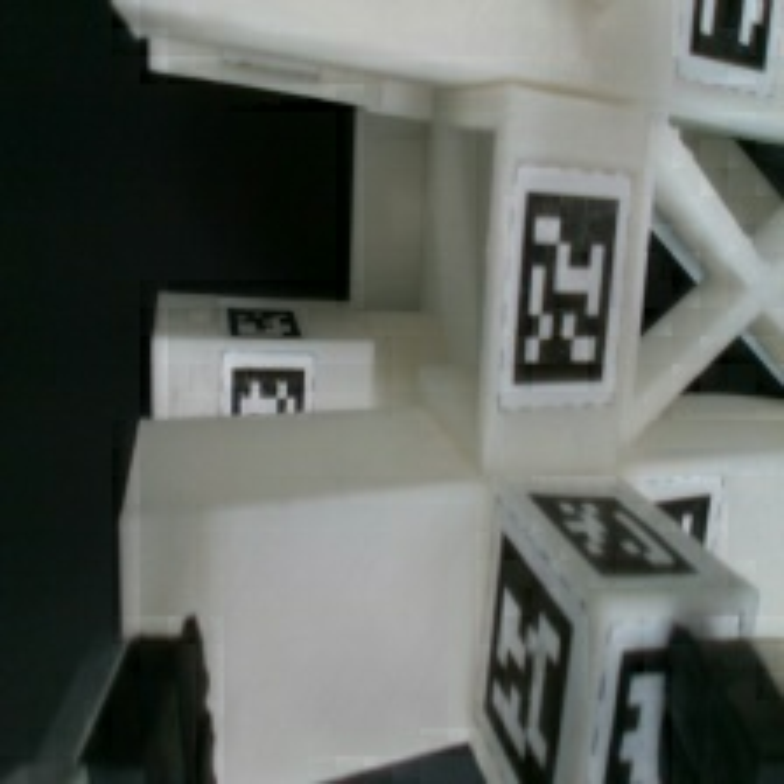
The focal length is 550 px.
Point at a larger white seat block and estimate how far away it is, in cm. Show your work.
Pixel: (330, 568)
Endpoints: (124, 596), (477, 596)
Size in pixels = 477 - 124 = 353 px
Actual size ~ 5.9 cm
Distance from the camera = focal length * actual size / size in pixels = 550 * 5.9 / 353 = 9.2 cm
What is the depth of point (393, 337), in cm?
17.7
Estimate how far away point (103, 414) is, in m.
0.207
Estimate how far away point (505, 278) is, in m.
0.099
